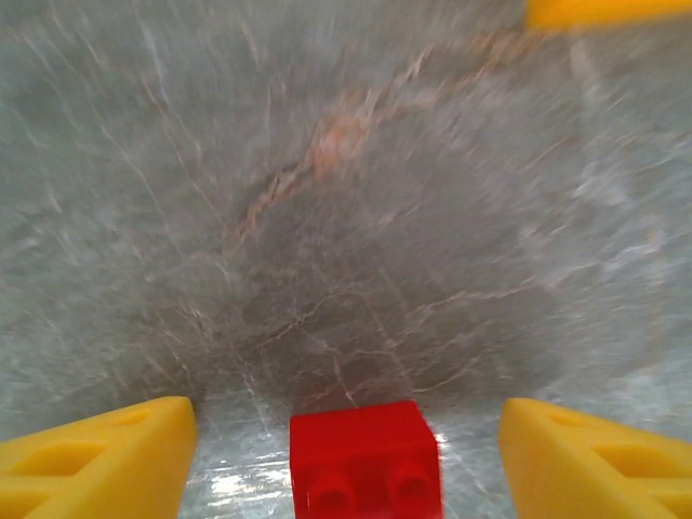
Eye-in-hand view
Q1. The spot at pixel (589, 224) — depth?
A1. 4.2 inches

Q2. The spot at pixel (633, 282) — depth?
A2. 4.3 inches

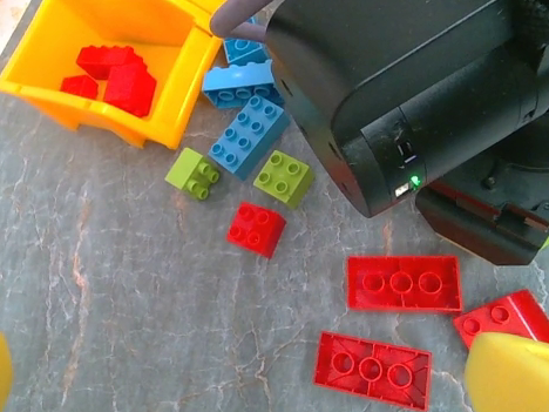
Q3. The spot at pixel (62, 352) — depth?
A3. 14.7 inches

Q4. The spot at pixel (137, 247) — depth?
A4. 15.1 inches

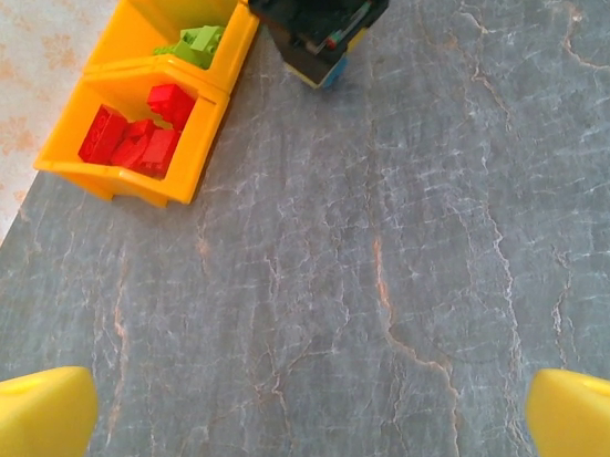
Q5. The spot at pixel (557, 323) — depth?
A5. 10.2 inches

Q6. The spot at pixel (546, 265) — depth?
A6. 10.8 inches

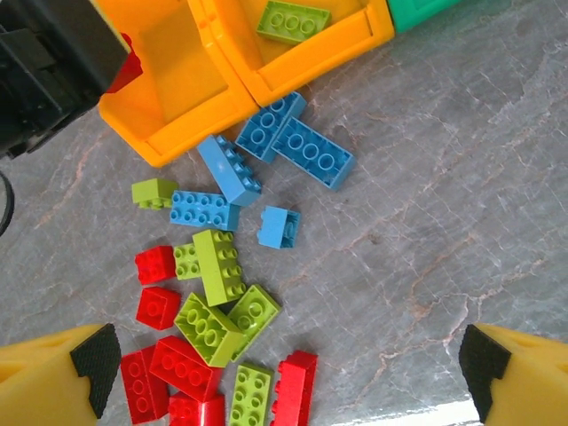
Q7. The spot at pixel (444, 164) — depth?
A7. 10.4 inches

Q8. The spot at pixel (248, 289) — depth?
A8. 12.5 inches

